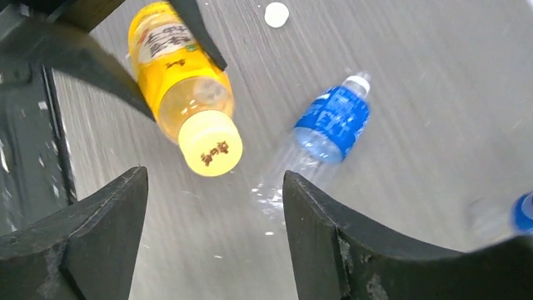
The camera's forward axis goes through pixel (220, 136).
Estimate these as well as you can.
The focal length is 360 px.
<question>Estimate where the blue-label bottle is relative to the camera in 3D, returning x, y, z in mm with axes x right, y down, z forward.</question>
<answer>(120, -14, 387)</answer>
